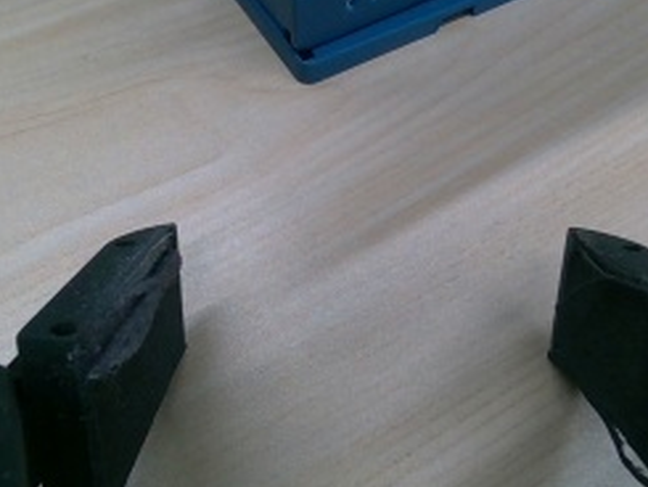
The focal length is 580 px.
Along the viewing direction, how far away is the spot at (347, 51) in centimeters?
13.4 cm
Find the distance between the spot at (321, 207) and the spot at (27, 273). (Unit: centimeters)
5.9 cm
Please report the distance between the lens and the spot at (48, 213). (Unit: centimeters)
11.8 cm
Need depth of the spot at (107, 191) from the camera. (Unit: centimeters)
12.1 cm
Estimate the distance from the camera to the spot at (27, 273). (Unit: centimeters)
11.1 cm
